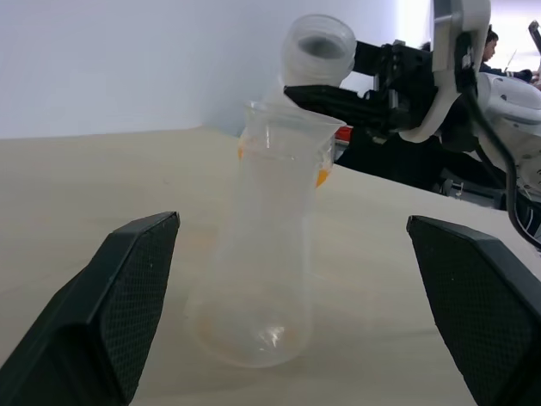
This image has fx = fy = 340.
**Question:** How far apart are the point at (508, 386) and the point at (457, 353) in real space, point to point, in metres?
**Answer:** That's roughly 0.013 m.

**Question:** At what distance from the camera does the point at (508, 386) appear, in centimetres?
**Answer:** 6.0 cm, roughly.

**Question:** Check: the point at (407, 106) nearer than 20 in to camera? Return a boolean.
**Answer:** true

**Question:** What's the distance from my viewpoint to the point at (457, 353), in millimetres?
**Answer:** I'd say 74 mm.

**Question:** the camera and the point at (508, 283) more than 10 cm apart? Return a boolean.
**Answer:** false

